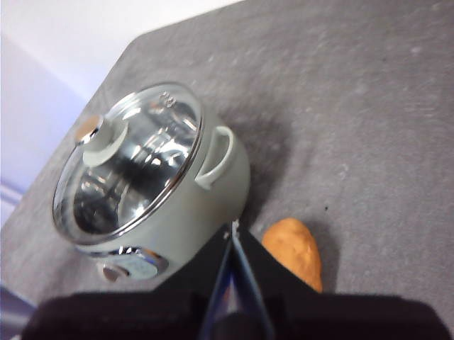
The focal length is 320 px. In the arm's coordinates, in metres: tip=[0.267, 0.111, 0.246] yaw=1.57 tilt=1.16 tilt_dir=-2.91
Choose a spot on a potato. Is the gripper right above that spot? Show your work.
Potato: pixel (294, 249)
Going straight down, the gripper lands: below the image
Error right in the image: about -0.023 m
Error up in the image: about 0.084 m
Image right, in the arm's axes = (cos(yaw), sin(yaw)) = (cos(1.57), sin(1.57)) = (0.001, 1.000)
Image up, in the arm's axes = (-sin(yaw), cos(yaw)) = (-1.000, 0.001)
Move = error right * image right + error up * image up = -0.023 * (0.001, 1.000) + 0.084 * (-1.000, 0.001) = (-0.084, -0.023) m
Target = tip + move = (0.267, 0.111) + (-0.084, -0.023) = (0.183, 0.088) m
Distance to move = sqrt((-0.084)^2 + (-0.023)^2) = 0.087 m
Lined up (within 0.02 m)? 0.087 >= 0.02, so no
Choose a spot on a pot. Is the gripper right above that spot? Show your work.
Pot: pixel (213, 199)
Going straight down, the gripper lands: below the image
Error right in the image: about -0.098 m
Error up in the image: about 0.145 m
Image right, in the arm's axes = (cos(yaw), sin(yaw)) = (cos(1.57), sin(1.57)) = (0.001, 1.000)
Image up, in the arm's axes = (-sin(yaw), cos(yaw)) = (-1.000, 0.001)
Move = error right * image right + error up * image up = -0.098 * (0.001, 1.000) + 0.145 * (-1.000, 0.001) = (-0.145, -0.098) m
Target = tip + move = (0.267, 0.111) + (-0.145, -0.098) = (0.122, 0.013) m
Distance to move = sqrt((-0.145)^2 + (-0.098)^2) = 0.175 m
Lined up (within 0.02 m)? 0.175 >= 0.02, so no
